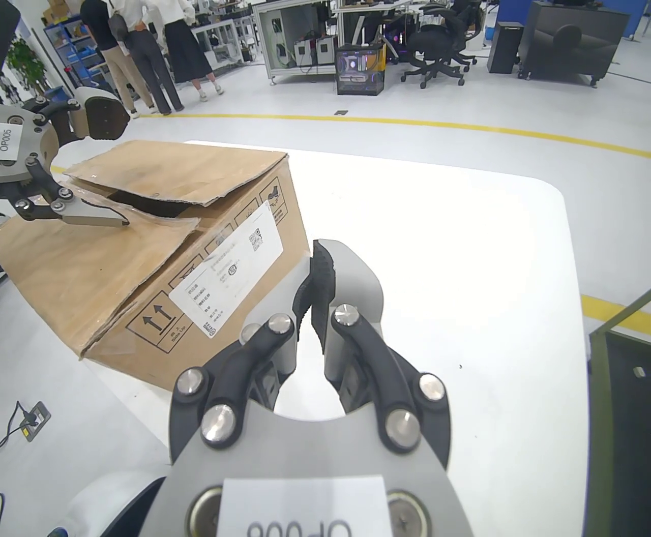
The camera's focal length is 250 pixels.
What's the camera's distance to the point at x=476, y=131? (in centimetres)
177.2

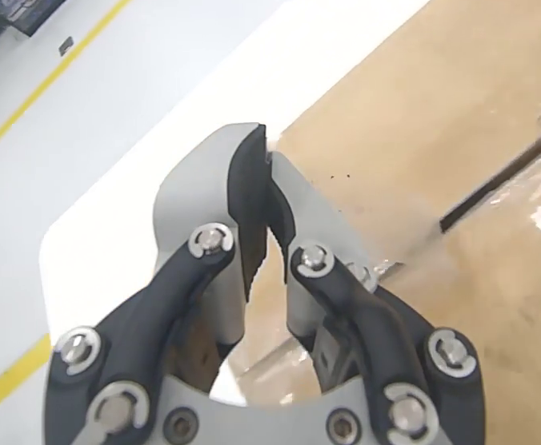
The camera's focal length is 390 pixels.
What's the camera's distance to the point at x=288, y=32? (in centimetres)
50.9

